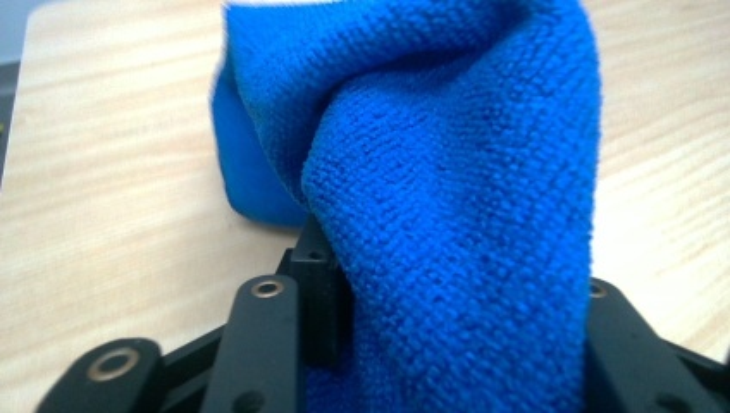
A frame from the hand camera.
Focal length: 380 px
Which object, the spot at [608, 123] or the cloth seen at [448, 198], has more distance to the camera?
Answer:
spot at [608, 123]
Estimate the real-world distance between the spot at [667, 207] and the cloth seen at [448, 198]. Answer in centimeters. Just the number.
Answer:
19.0
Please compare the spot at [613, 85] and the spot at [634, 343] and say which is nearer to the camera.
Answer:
spot at [634, 343]
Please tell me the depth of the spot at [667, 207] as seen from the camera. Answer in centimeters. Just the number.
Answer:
19.5
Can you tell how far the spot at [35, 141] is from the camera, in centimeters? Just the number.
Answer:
21.6
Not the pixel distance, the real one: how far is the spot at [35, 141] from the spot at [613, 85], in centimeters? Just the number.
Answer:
37.3
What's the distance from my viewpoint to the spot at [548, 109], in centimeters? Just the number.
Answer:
6.2
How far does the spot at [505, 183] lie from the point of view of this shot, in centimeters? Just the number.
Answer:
6.3
